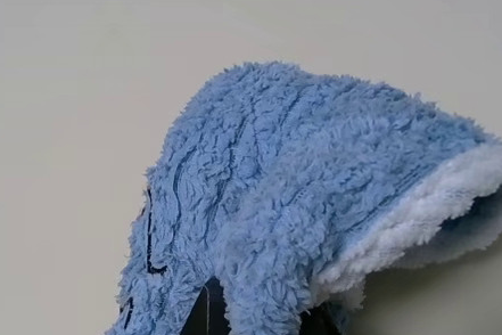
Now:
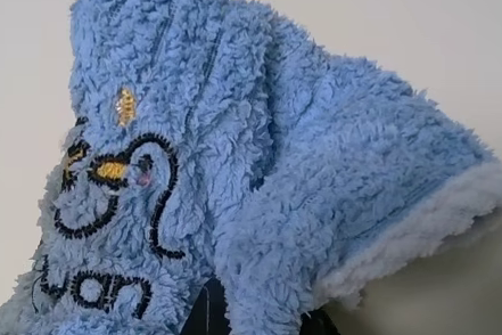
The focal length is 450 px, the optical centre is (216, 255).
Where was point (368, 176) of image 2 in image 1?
moved
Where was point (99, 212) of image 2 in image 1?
moved
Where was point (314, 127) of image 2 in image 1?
moved
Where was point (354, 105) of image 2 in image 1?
moved
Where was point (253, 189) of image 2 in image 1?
moved
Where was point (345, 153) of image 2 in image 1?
moved
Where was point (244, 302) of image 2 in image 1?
moved
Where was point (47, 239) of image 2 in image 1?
moved
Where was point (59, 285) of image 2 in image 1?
moved
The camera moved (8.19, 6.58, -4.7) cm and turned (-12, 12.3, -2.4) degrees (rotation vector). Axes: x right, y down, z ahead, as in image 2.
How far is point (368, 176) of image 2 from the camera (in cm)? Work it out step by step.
In image 1: it moved, so can't triangulate
Depth: about 9.2 cm
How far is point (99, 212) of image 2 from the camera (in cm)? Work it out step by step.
In image 1: it moved, so can't triangulate
Depth: about 10.7 cm
